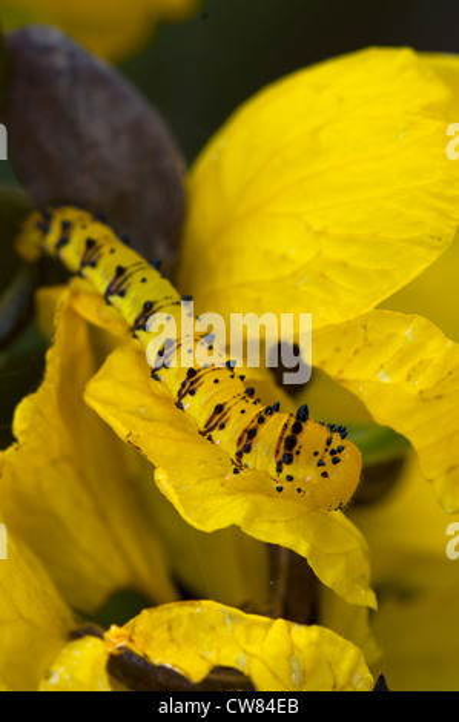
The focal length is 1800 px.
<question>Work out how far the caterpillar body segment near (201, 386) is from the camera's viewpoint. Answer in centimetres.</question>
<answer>It's about 12 cm away.</answer>
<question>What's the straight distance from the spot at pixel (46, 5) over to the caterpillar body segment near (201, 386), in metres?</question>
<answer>It comes to 0.06 m.</answer>
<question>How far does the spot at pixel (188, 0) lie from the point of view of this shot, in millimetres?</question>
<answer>Around 167 mm.</answer>
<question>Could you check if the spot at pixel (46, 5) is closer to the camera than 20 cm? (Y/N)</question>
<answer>Y</answer>
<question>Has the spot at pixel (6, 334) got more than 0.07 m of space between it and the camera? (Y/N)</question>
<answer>Y</answer>
